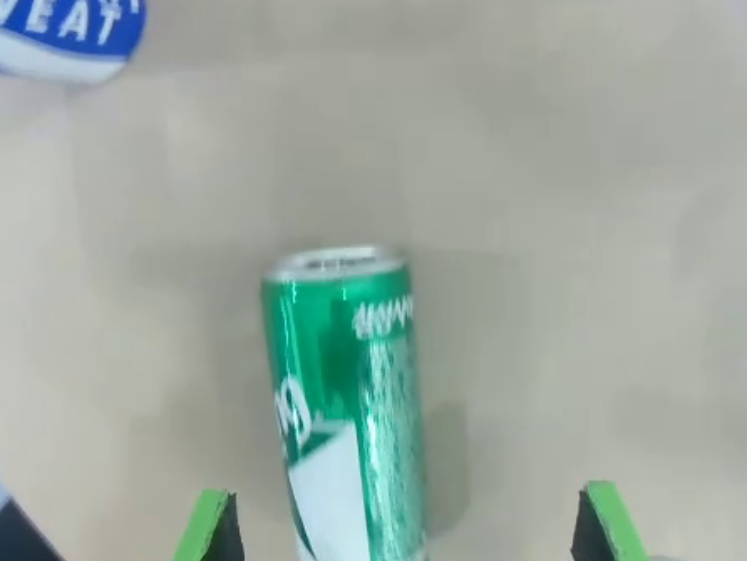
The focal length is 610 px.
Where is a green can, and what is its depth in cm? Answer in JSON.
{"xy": [344, 412], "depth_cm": 19.4}
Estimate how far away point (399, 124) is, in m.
0.209
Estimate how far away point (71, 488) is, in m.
0.293
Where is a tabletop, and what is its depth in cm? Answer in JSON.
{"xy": [677, 178], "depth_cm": 19.2}
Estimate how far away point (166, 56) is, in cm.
22.0
